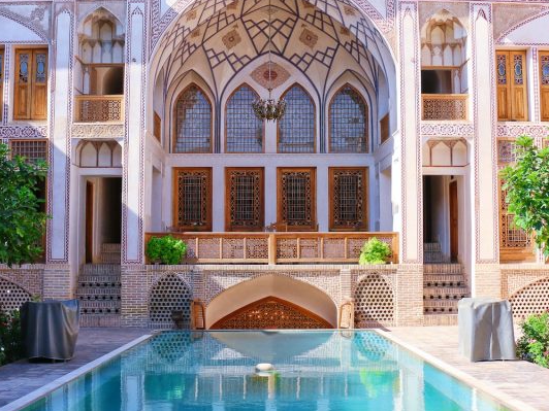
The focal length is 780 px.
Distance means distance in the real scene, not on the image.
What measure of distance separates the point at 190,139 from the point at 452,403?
1299 centimetres

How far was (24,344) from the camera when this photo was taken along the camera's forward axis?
974 centimetres

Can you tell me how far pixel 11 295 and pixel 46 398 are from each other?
879 centimetres

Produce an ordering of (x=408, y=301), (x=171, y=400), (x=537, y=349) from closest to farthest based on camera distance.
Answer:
1. (x=171, y=400)
2. (x=537, y=349)
3. (x=408, y=301)

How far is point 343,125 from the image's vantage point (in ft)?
63.8

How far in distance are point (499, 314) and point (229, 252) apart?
6.78 metres

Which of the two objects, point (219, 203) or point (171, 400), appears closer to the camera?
point (171, 400)

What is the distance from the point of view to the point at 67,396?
304 inches

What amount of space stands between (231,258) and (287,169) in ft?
14.3

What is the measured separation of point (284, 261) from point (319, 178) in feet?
13.7

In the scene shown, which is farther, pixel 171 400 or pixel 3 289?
pixel 3 289

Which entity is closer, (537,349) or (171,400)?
(171,400)

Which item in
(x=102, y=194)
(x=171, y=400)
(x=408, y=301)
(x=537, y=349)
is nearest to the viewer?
(x=171, y=400)

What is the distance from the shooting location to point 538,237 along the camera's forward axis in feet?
31.5

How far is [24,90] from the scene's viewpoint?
16.1 m

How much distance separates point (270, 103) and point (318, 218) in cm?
303

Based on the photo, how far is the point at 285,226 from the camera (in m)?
19.1

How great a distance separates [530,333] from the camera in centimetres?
1037

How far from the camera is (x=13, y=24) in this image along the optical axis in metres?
16.0

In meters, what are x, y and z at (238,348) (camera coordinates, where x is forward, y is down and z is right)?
(12.26, 2.25, -0.56)

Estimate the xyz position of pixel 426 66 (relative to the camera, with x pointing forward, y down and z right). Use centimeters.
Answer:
(1624, -289, 316)

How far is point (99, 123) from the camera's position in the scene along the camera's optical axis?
1580 cm

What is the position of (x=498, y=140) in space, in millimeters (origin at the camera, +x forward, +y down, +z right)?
(15790, -1313, 4536)
